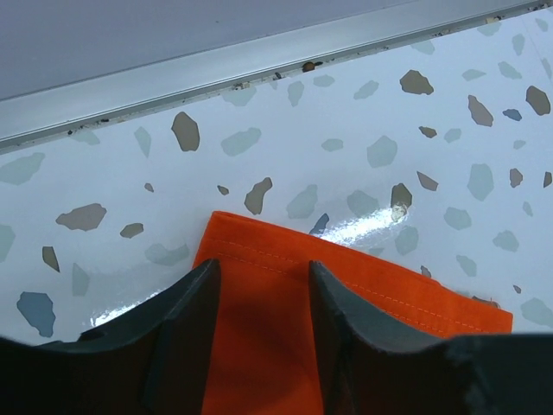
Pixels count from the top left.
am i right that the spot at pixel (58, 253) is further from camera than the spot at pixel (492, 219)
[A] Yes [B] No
[B] No
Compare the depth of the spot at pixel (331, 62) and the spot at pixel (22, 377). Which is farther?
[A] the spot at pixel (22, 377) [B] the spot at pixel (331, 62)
[B] the spot at pixel (331, 62)
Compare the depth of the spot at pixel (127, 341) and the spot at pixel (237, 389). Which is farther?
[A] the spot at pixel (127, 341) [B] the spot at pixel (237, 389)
[B] the spot at pixel (237, 389)
